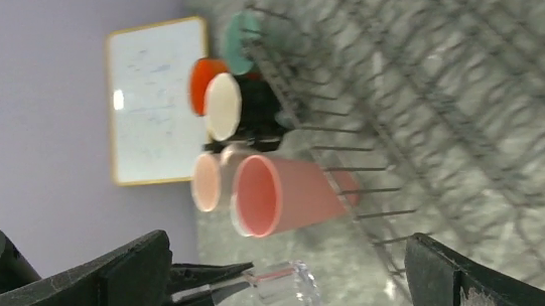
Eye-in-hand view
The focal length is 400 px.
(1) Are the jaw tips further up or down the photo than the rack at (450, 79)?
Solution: Down.
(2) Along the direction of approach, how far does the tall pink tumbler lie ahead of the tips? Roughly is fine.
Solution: 17cm.
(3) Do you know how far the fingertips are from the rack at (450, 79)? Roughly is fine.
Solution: 30cm.
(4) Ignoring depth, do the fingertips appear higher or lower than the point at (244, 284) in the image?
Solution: Higher.
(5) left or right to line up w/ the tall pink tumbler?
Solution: Left.
